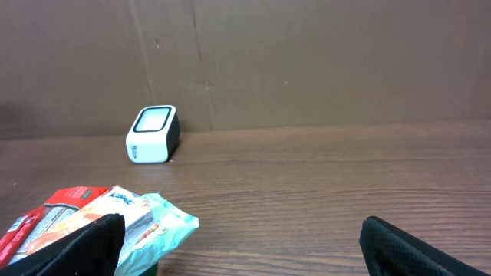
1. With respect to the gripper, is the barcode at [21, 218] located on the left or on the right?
left
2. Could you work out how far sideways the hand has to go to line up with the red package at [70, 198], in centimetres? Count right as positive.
-26.3
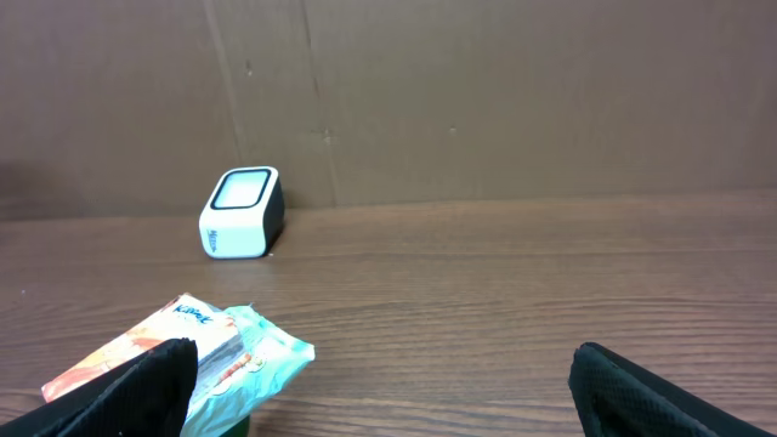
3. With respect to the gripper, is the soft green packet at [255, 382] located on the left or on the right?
left
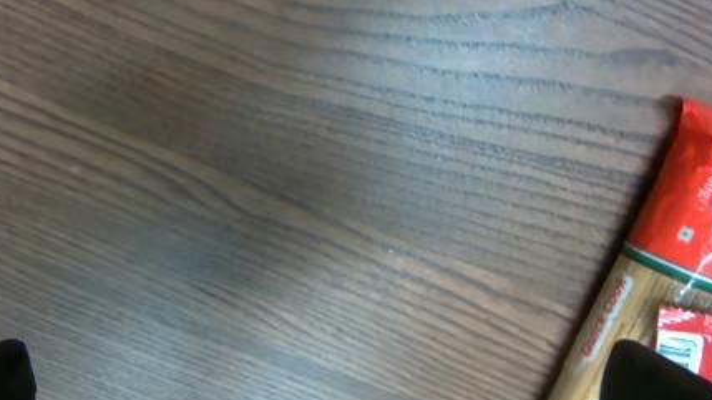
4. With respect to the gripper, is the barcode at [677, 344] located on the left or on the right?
right
